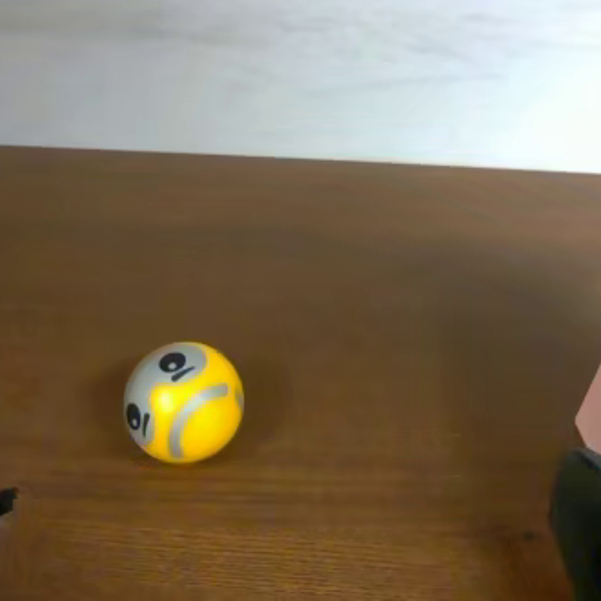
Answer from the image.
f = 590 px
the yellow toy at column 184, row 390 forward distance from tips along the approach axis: 6.0 in
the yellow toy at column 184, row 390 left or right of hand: Left
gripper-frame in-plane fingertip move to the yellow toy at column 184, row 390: Left: 1.7 in, then down: 3.8 in
